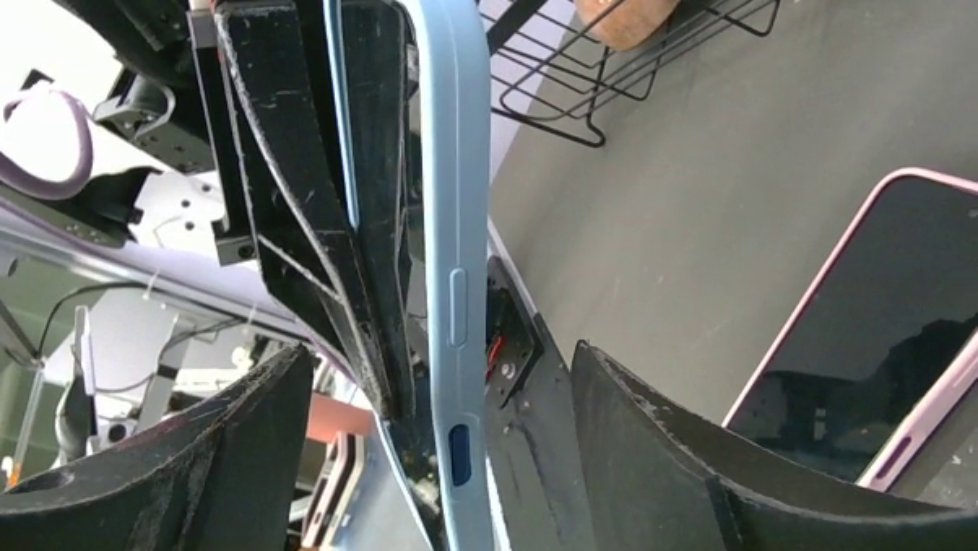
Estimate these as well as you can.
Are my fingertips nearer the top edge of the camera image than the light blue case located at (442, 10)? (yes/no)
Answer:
No
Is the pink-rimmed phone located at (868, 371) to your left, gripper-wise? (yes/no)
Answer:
No
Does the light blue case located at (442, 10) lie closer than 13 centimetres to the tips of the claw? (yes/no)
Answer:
Yes
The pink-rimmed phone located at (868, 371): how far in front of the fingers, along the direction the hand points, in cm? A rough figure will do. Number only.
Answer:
5
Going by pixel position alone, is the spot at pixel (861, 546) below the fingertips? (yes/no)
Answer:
Yes
